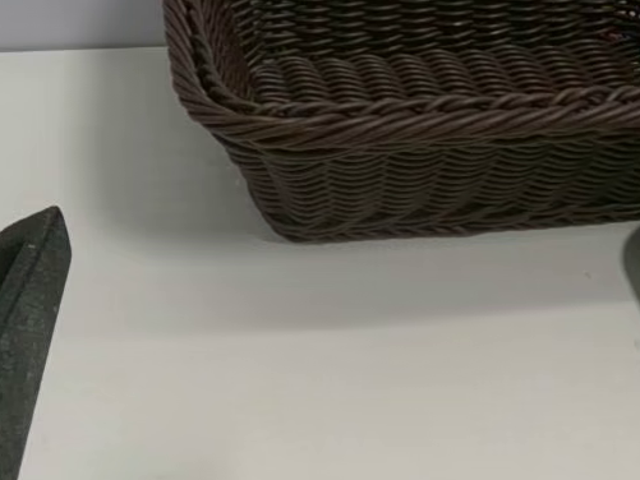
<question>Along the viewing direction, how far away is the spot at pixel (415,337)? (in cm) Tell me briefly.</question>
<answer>The spot at pixel (415,337) sits 34.9 centimetres from the camera.</answer>
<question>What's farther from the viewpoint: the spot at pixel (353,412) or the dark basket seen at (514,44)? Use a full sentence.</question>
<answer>Looking at the spot at pixel (353,412) and the dark basket seen at (514,44), the one further back is the dark basket seen at (514,44).</answer>
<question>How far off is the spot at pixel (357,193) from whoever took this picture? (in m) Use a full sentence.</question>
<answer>The estimated depth of the spot at pixel (357,193) from the camera is 0.343 metres.</answer>
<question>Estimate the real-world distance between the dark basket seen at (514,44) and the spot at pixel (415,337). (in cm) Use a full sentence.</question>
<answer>Taking depth into account, the dark basket seen at (514,44) and the spot at pixel (415,337) are 21.2 centimetres apart.</answer>
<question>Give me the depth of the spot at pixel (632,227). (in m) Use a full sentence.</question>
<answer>The camera is separated from the spot at pixel (632,227) by 0.396 metres.</answer>
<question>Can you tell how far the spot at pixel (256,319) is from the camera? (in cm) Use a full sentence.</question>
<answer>From the lens, the spot at pixel (256,319) is about 35.4 centimetres away.</answer>
